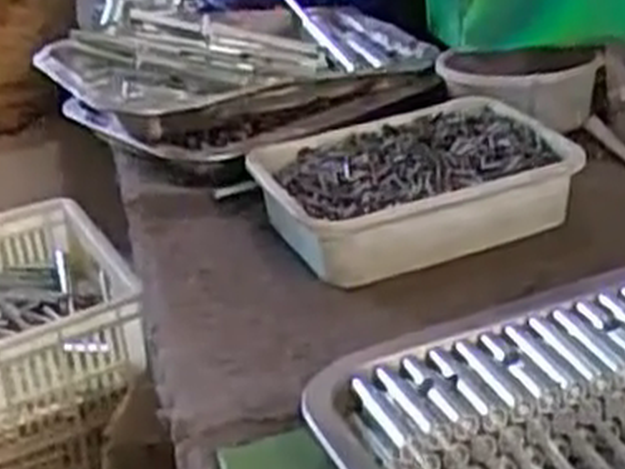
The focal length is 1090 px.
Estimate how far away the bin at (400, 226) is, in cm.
66.0
